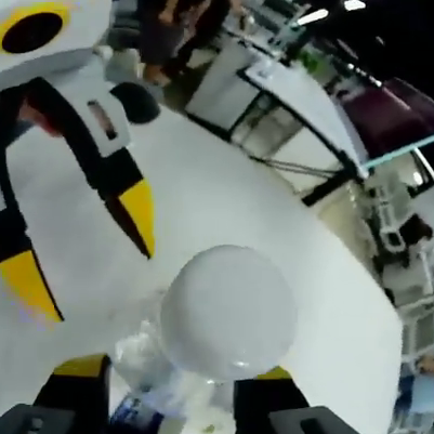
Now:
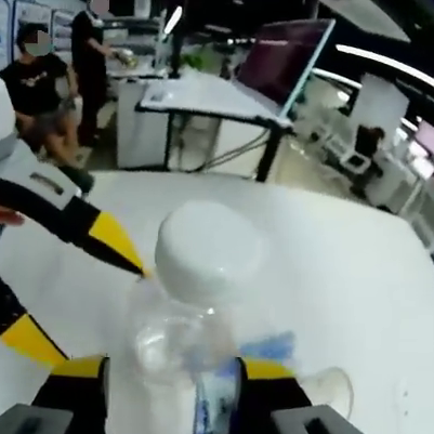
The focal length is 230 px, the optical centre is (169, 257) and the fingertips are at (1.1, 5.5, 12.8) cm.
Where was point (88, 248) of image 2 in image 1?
[110, 206]
